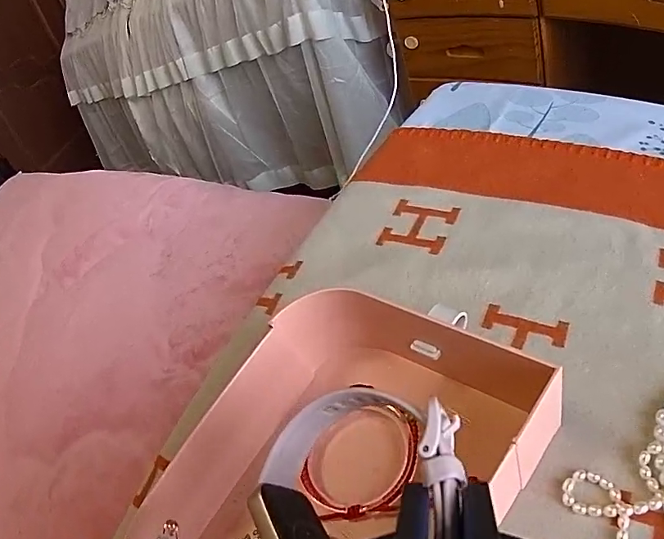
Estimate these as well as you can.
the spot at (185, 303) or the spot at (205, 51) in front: spot at (185, 303)
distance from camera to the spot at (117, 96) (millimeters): 1643
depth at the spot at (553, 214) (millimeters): 287
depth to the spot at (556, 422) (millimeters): 189
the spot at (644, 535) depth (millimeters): 149
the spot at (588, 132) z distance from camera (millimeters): 341
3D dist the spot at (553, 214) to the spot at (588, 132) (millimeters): 108
